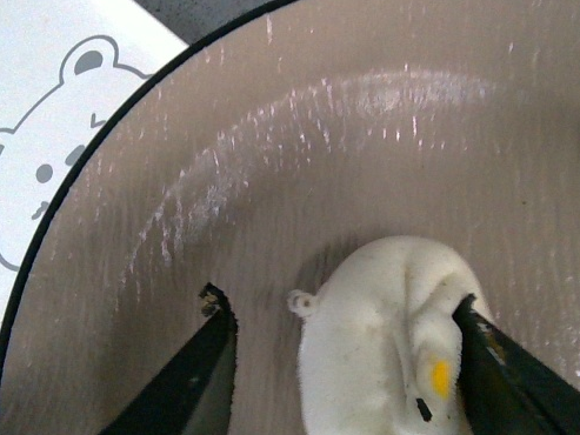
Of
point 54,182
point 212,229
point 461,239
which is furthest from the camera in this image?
point 54,182

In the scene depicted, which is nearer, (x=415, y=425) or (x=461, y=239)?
(x=415, y=425)

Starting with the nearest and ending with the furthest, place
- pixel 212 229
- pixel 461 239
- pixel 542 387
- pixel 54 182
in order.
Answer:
1. pixel 542 387
2. pixel 461 239
3. pixel 212 229
4. pixel 54 182

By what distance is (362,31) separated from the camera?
141mm

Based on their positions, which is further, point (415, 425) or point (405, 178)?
point (405, 178)

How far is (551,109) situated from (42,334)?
0.156 m

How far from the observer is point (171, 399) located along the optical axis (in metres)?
0.070

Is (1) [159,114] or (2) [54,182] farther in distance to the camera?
(2) [54,182]

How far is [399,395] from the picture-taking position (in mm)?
88

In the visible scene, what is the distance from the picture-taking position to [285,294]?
0.472ft

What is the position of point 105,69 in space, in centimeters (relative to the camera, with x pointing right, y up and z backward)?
(-9.4, 7.5, -24.0)

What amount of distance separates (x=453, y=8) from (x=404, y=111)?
0.031 meters

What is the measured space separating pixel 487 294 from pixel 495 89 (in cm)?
5.7

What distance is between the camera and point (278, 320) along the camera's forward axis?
142 mm

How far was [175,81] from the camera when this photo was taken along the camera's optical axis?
14.9 centimetres

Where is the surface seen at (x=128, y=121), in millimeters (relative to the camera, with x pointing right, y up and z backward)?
(-51, 30, -150)

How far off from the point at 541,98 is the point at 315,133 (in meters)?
0.065

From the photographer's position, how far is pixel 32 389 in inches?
5.17

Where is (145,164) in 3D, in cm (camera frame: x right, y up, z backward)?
(-4.6, 1.7, -15.0)

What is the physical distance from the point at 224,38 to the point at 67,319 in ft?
0.322

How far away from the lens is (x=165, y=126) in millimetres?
150

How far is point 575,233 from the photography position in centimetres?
11.9
